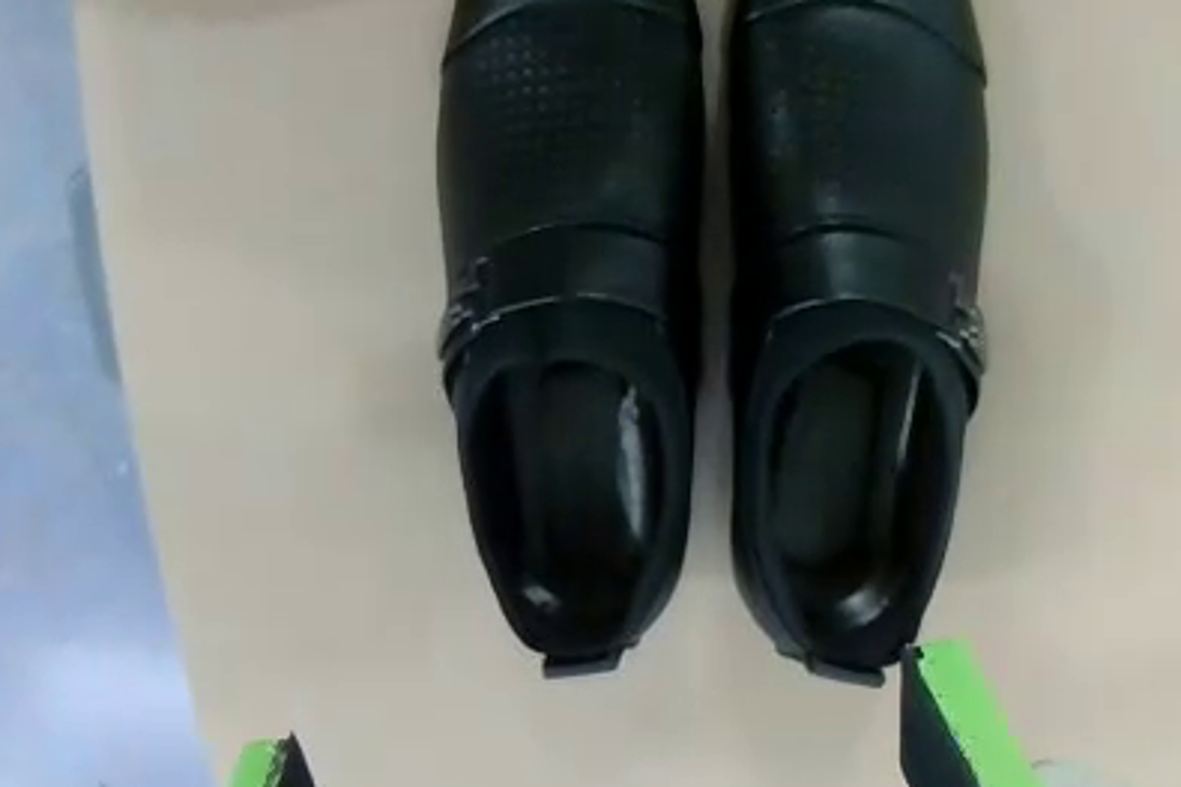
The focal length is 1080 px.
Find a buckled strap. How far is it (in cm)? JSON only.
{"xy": [560, 264], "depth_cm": 30.3}
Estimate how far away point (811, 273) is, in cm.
29.8
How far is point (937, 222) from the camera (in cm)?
31.0
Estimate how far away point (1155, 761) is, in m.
0.428
